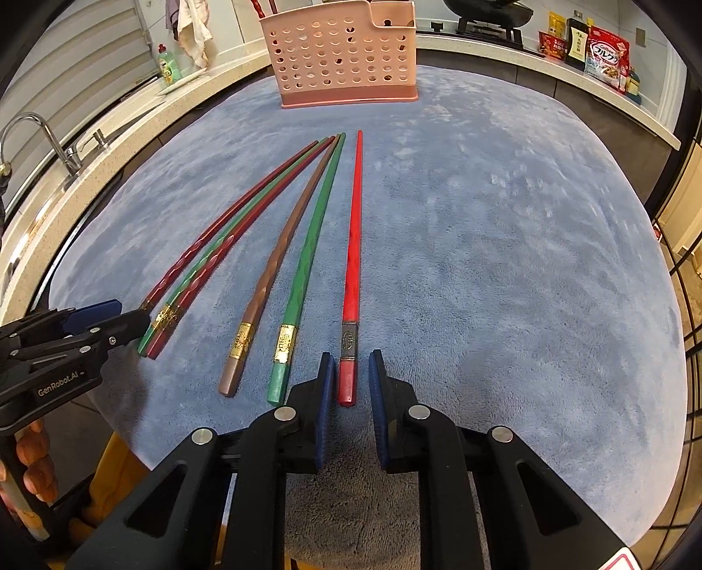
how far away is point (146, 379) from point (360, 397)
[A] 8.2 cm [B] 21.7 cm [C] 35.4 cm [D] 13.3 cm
[D] 13.3 cm

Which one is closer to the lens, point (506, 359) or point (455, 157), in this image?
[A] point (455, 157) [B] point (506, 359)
[B] point (506, 359)

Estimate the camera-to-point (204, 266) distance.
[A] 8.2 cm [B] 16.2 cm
[B] 16.2 cm

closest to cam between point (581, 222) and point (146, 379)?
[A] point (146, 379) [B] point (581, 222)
[A] point (146, 379)

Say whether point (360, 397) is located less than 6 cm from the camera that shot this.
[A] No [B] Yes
[A] No

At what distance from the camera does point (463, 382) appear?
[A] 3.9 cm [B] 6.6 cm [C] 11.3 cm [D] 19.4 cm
[C] 11.3 cm

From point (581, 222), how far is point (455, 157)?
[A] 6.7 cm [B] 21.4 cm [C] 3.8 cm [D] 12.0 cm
[D] 12.0 cm

